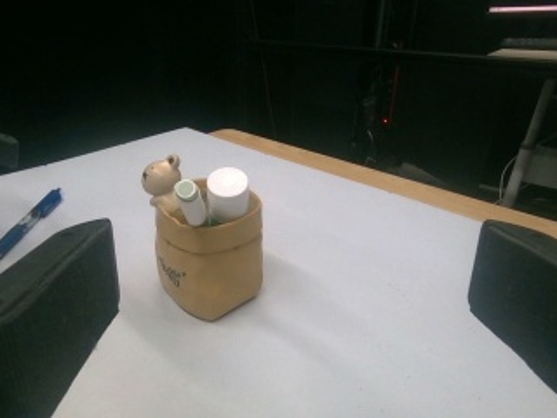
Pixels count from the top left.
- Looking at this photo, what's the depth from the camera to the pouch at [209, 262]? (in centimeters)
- ~24.1 cm
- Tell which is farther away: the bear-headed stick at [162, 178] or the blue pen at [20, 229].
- the blue pen
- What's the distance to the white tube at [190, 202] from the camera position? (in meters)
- ~0.193 m
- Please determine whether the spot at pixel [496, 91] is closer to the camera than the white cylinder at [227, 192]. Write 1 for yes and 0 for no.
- 0
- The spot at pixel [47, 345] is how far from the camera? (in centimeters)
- ~6.1 cm
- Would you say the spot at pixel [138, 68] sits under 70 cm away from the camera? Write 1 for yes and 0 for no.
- 0
